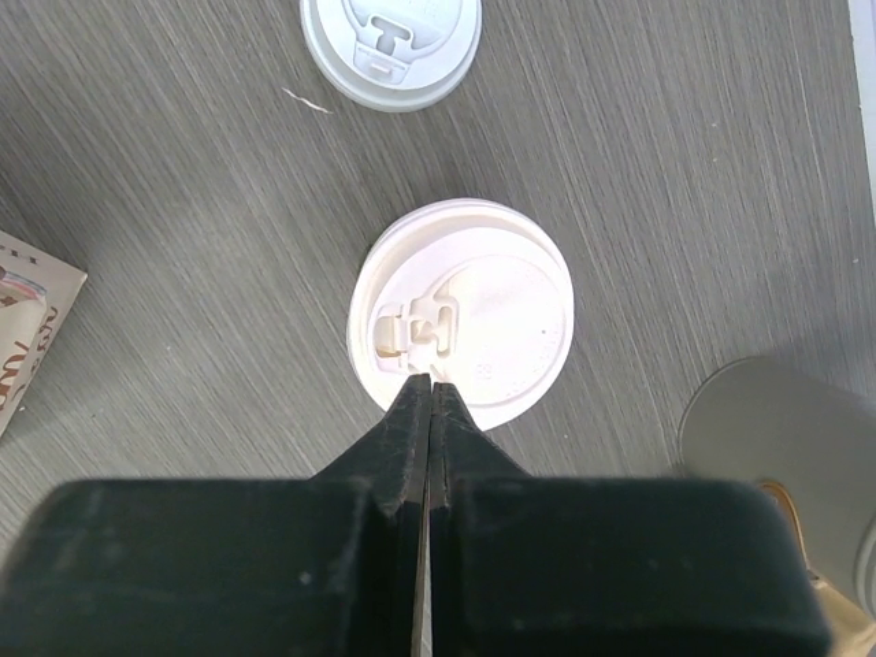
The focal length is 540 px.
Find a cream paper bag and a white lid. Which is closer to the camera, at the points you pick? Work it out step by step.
Cream paper bag: pixel (41, 286), depth ≈ 26.0 cm
White lid: pixel (463, 300), depth ≈ 19.1 cm
Compare the depths: 19.1 < 26.0
Closer to the camera: white lid
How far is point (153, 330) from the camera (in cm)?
27.8
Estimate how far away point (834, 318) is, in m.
0.388
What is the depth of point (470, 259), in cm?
18.8
